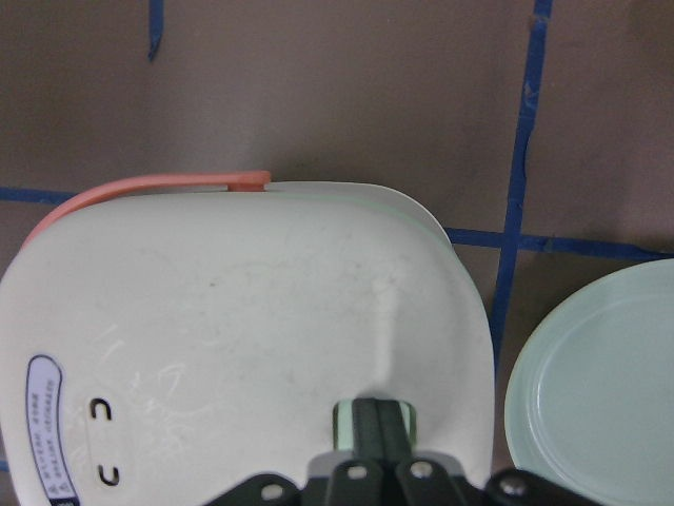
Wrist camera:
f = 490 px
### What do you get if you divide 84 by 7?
Dividing 84 by 7 gives 12.

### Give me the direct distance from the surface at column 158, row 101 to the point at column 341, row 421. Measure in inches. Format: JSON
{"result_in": 10.6}

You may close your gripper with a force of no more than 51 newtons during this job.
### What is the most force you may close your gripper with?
51 newtons

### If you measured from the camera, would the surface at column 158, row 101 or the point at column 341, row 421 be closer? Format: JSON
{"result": "point at column 341, row 421"}

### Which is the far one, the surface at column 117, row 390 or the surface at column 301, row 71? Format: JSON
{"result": "surface at column 301, row 71"}

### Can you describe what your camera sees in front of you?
A large white rounded container with a red handle along its edge takes up the left and middle of the view, with my dark gripper in front of it at the bottom. A pale green round plate is partly visible at the right. They rest on a brownish surface crossed by strips of blue tape.

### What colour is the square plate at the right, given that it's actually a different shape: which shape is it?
Round

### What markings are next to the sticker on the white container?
Two small black curved marks

